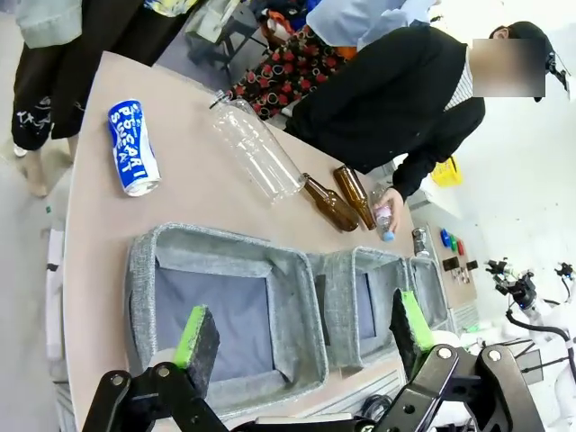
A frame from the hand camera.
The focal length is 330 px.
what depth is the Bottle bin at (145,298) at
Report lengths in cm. Its depth is about 30.5 cm.
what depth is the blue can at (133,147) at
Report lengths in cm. Its depth is about 38.6 cm.
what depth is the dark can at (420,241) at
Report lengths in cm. Its depth is about 117.5 cm.
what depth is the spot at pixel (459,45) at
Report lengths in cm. Its depth is about 71.8 cm.
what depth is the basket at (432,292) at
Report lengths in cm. Its depth is about 105.1 cm.
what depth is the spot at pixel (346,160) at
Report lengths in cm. Its depth is about 104.6 cm.
